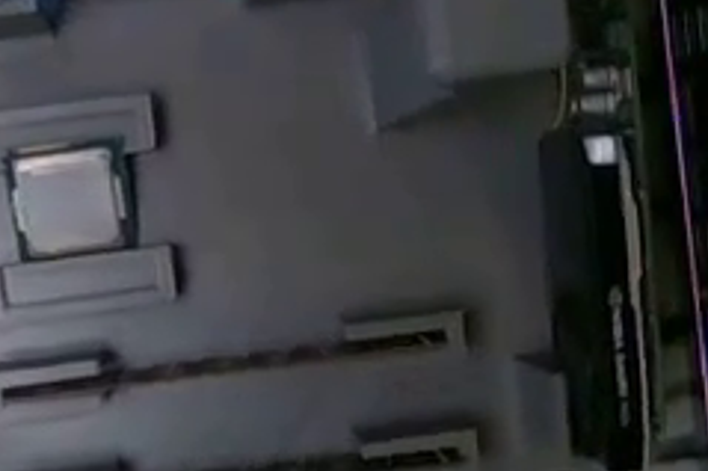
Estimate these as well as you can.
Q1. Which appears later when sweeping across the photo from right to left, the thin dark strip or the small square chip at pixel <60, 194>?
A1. The small square chip.

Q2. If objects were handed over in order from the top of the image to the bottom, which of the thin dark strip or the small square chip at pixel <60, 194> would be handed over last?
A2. The thin dark strip.

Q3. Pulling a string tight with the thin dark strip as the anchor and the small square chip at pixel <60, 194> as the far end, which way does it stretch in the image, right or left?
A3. Left.

